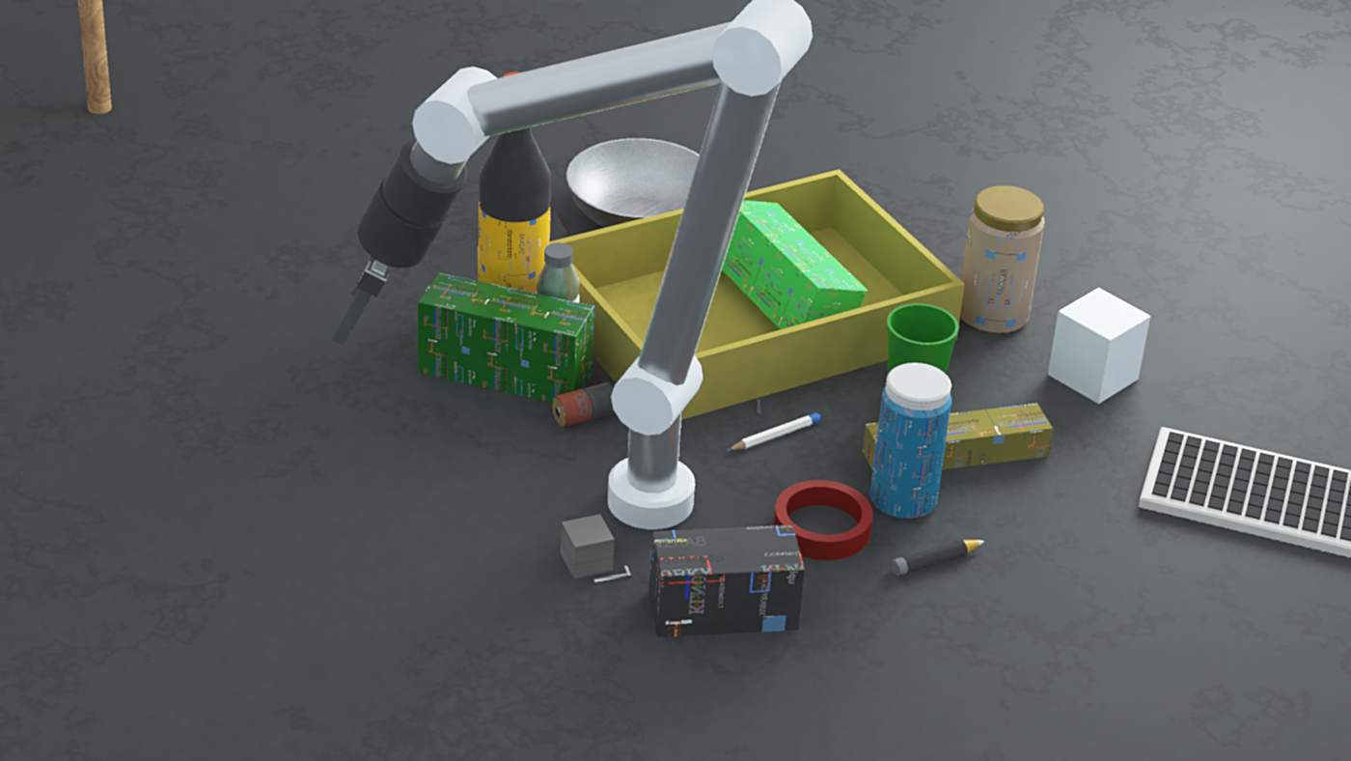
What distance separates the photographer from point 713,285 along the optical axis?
2381mm

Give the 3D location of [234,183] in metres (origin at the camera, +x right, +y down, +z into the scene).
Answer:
(-0.520, -0.231, 3.015)

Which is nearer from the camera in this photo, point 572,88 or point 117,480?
point 572,88

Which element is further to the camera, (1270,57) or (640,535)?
(1270,57)

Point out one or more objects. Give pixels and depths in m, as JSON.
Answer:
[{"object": "bowl", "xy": [631, 180], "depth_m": 3.043}, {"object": "jar", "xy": [1001, 259], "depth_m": 2.781}]

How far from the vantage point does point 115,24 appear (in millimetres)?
3311

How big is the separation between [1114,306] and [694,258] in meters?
0.607

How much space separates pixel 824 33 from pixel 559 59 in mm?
363

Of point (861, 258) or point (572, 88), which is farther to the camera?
point (861, 258)

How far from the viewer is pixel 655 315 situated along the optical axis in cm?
241.2

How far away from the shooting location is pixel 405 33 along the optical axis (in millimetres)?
3333

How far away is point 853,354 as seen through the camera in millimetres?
2763

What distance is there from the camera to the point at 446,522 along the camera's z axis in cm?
252.9

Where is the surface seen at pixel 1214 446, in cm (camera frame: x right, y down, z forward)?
(56.2, 6.9, 266.9)

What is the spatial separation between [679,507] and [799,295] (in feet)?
1.124

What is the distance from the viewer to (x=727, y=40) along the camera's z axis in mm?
2196

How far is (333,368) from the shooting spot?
272.8 centimetres

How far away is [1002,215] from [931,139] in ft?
1.438
